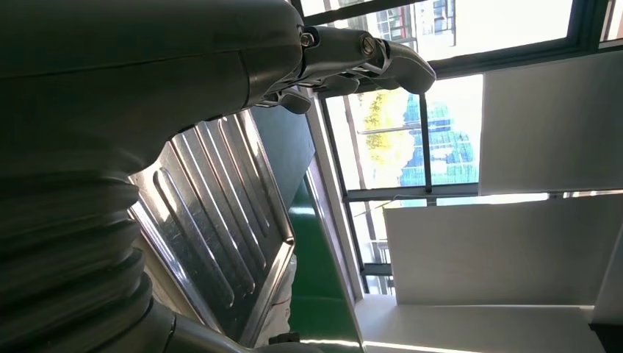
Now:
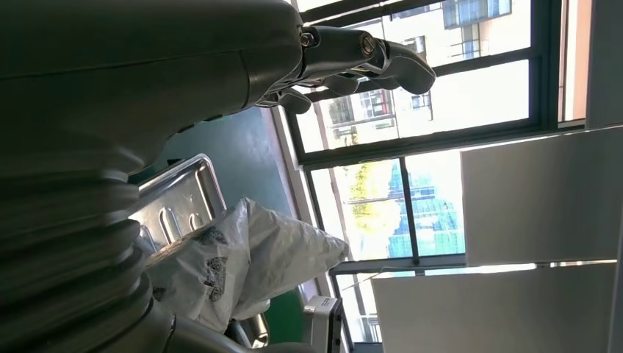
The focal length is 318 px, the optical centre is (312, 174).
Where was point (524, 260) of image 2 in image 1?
[538, 189]
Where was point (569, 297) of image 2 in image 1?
[576, 226]
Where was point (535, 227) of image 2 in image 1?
[553, 158]
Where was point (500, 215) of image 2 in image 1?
[518, 145]
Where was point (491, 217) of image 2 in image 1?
[509, 148]
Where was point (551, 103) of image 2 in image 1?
[595, 20]
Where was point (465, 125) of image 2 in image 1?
[492, 49]
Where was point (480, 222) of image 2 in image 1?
[496, 153]
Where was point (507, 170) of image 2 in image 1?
[532, 98]
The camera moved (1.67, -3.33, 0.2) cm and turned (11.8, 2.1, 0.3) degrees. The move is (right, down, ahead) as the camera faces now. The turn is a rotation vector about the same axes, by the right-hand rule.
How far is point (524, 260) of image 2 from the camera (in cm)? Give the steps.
Same point in image 1: (538, 189)
Lens distortion: small
With the camera's turn undone = (538, 189) rotated by (-11.8, -2.1, -0.3) degrees = (528, 254)
Disparity in y = 254 − 260 = -6 px, too small to triangulate
Depth by eye ≈ 202.7 cm
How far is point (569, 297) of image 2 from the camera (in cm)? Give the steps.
Same point in image 1: (576, 226)
Lens distortion: small
With the camera's turn undone = (576, 226) rotated by (-11.8, -2.1, -0.3) degrees = (571, 292)
Disparity in y = 292 − 297 = -5 px, too small to triangulate
Depth by eye ≈ 205.0 cm
